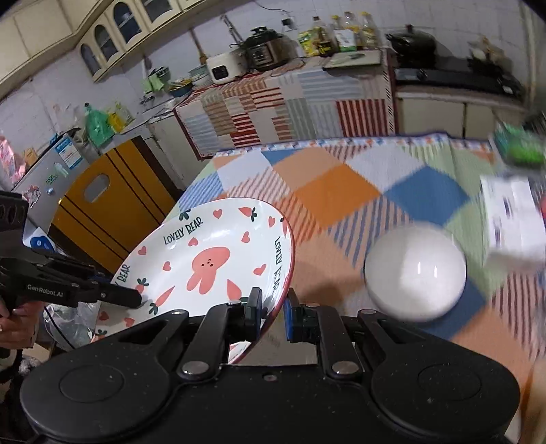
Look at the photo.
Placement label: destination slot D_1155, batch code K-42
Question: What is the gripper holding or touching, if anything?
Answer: A patterned plate

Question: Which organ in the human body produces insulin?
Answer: The pancreas

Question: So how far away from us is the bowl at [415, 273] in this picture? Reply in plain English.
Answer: Looks like 0.27 metres.

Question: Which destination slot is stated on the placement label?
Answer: D_1155

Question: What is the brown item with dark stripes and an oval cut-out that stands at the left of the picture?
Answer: It appears to be a wooden board with a handle hole.

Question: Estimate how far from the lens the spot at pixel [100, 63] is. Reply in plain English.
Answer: About 1.45 metres.

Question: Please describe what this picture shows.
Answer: A black gripper holds a white plate decorated with red and green motifs above a kitchen table with a patchwork-patterned cover, with a counter, cupboards and various kitchen items in the background.

